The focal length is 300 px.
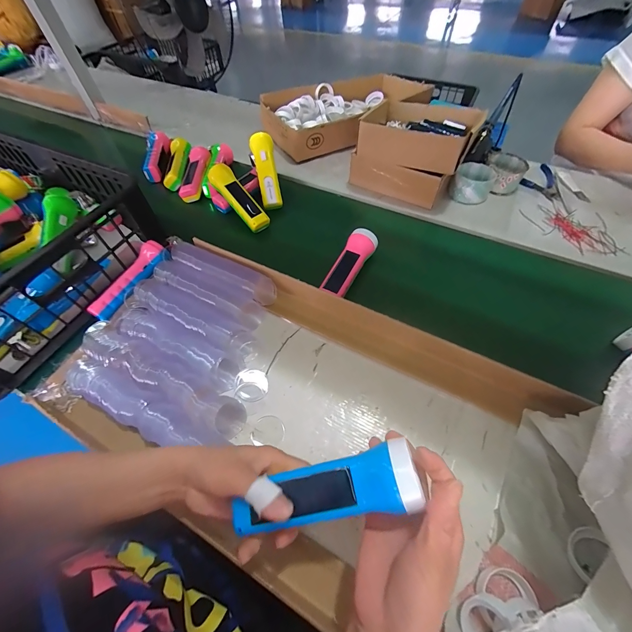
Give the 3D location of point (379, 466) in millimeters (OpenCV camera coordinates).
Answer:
(51, 121, 240)

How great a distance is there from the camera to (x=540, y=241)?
1.884 ft

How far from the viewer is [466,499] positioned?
13.79 inches

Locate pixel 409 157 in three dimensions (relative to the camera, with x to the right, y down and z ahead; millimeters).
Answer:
(185, -313, 589)

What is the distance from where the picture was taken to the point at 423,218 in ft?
2.077

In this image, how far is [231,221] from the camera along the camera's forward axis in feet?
2.231

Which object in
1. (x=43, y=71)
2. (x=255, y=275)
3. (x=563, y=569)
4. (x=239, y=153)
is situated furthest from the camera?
(x=43, y=71)

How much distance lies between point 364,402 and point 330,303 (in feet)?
0.521

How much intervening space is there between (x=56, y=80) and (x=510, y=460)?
170.3cm

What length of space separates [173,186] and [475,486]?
0.789 metres

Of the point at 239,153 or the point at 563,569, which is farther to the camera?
the point at 239,153

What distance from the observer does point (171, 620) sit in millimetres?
233

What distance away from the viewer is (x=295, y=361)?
17.78 inches

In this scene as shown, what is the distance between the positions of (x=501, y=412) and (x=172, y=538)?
430 millimetres

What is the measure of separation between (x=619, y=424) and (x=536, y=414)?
0.152 metres

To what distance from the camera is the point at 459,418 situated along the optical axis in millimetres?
394

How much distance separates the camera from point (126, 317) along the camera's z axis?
0.467m

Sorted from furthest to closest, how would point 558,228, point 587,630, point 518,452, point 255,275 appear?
point 558,228 → point 255,275 → point 518,452 → point 587,630

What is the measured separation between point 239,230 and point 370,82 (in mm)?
615

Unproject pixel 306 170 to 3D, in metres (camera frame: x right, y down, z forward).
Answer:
(-0.024, -0.365, 0.746)

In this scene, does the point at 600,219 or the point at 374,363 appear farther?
the point at 600,219

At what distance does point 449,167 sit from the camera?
561 millimetres

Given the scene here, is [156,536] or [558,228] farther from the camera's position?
[558,228]
